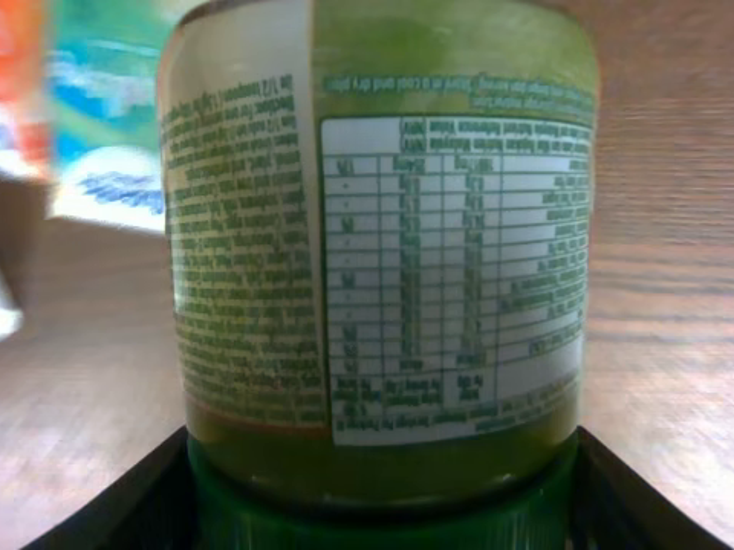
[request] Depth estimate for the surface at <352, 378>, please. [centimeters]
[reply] 6.1
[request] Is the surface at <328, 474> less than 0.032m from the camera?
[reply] No.
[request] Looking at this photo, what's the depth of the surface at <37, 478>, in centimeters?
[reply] 22.4
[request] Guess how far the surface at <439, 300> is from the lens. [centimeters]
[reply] 6.0
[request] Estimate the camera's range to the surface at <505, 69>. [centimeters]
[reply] 6.0
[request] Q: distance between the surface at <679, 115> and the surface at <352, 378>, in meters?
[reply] 0.155
